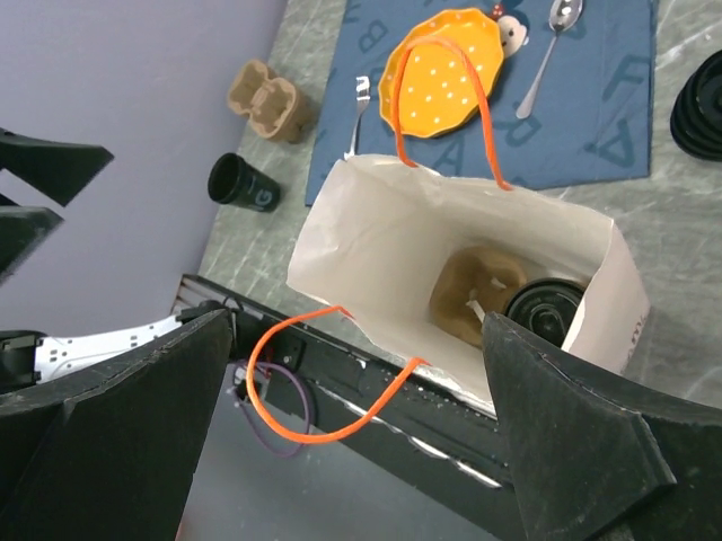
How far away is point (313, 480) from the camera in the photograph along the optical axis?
2.083 ft

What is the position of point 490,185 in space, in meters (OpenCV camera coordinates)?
(0.075, -0.052, 0.277)

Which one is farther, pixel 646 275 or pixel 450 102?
pixel 450 102

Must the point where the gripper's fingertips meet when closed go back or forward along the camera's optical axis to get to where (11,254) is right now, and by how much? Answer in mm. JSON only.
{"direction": "forward", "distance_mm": 141}

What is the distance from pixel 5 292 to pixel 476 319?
731 mm

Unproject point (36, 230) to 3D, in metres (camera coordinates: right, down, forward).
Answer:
(-0.218, -0.025, 0.286)

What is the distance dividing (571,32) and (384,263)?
387 mm

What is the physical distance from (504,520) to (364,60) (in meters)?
0.696

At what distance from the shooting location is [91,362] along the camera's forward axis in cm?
59.7

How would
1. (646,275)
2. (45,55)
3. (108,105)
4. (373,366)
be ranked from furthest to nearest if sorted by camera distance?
(108,105) → (45,55) → (373,366) → (646,275)

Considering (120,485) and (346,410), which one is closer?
(120,485)

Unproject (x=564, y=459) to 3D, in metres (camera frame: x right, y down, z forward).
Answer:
(0.038, 0.038, 0.087)

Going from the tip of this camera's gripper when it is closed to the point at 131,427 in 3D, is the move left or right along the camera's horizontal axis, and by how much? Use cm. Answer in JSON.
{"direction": "left", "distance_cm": 4.3}

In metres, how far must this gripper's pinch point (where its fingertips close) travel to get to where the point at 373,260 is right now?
0.273

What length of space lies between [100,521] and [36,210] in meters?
0.277

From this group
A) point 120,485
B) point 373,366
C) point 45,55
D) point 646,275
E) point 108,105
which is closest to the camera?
point 120,485

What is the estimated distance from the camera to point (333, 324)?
2.225ft

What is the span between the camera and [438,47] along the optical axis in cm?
65.1

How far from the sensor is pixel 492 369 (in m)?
0.137

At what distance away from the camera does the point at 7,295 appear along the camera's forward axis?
707 millimetres

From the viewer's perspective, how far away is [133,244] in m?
0.842

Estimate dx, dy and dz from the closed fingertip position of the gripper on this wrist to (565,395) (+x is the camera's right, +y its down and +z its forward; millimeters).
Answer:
(44, 6, -63)

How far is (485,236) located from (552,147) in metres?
0.162

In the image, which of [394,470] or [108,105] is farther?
[108,105]

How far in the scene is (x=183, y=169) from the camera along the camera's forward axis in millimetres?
882

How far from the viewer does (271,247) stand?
0.798 m

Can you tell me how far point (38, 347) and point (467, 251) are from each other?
1.915ft
